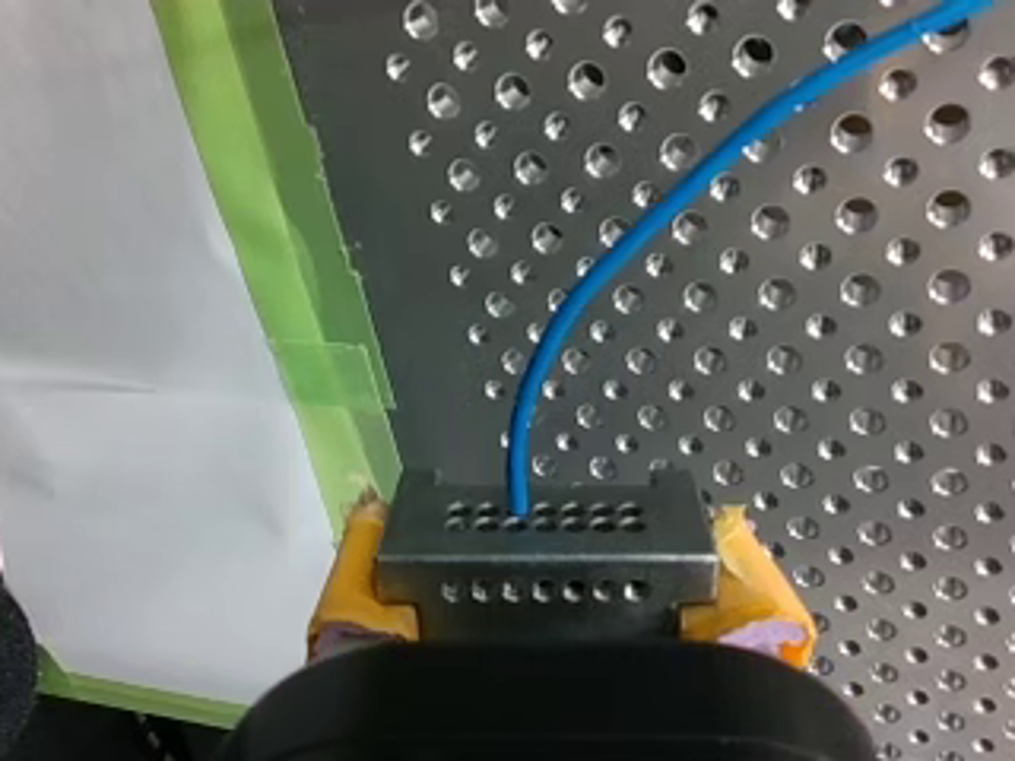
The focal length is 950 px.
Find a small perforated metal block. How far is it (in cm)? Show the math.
Pixel: (582, 572)
Edge pixels: (379, 556), (715, 556)
Size in the image = 715 - 379 = 336 px
Physical size ≈ 4.0 cm
Depth = focal length × physical size / size in the image = 950 × 4.0 / 336 = 11.3 cm
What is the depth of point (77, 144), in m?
0.31
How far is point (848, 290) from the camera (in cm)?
24.3
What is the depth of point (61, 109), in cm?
30.5
